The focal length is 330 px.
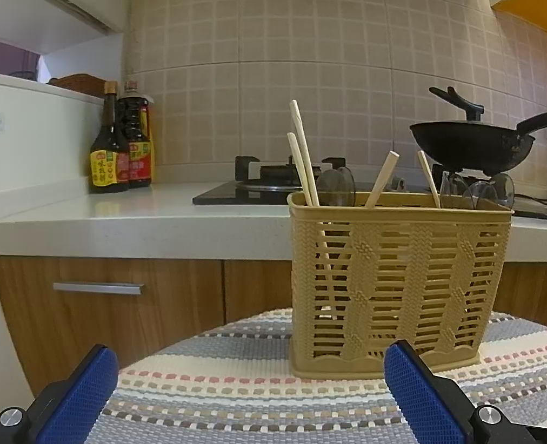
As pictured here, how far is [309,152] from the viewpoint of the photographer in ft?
3.089

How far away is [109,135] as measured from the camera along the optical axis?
0.697 metres

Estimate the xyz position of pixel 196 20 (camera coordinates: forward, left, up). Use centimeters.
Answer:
(86.5, 22.1, 62.5)

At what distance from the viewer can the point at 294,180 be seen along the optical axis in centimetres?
62.8

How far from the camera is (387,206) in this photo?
29.3 cm

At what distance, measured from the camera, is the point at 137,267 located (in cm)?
39.3

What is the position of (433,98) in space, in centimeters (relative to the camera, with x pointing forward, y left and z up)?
(90.3, -50.0, 39.3)

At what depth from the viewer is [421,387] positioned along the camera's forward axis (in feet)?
0.270

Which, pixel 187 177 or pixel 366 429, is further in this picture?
pixel 187 177

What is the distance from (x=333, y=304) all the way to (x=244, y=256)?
0.507 feet

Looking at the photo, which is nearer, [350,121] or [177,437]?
[177,437]

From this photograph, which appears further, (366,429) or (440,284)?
(440,284)

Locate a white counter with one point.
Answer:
(101, 221)

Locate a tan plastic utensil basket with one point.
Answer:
(398, 291)

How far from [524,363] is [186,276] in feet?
1.312

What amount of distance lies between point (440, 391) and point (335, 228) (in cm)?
15.7

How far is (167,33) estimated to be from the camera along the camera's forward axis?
0.871m

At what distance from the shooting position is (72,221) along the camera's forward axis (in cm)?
37.2

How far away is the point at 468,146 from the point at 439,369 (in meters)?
0.508
